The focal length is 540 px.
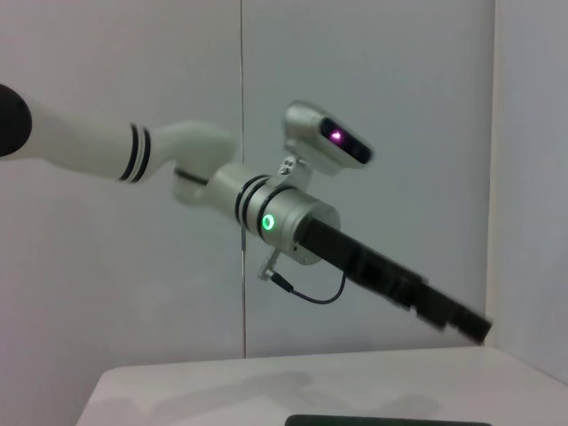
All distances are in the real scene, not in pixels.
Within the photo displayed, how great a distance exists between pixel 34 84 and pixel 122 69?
0.101 m

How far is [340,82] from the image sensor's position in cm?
71.0

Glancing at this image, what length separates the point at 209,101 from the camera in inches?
26.60

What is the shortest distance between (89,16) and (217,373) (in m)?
0.451

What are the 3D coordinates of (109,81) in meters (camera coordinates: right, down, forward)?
(-0.215, -0.159, 0.647)

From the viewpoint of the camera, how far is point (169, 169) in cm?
66.3

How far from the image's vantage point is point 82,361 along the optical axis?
66.7 centimetres

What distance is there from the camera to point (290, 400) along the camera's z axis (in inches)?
23.17

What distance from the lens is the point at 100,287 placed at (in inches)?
26.06

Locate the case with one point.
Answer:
[390,422]

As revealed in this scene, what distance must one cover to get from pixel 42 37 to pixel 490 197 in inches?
24.64

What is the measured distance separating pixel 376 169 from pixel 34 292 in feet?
1.505

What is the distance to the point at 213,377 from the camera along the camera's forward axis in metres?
0.646

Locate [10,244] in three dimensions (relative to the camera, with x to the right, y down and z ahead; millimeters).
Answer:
(-327, 35, 634)

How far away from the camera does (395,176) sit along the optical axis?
742mm
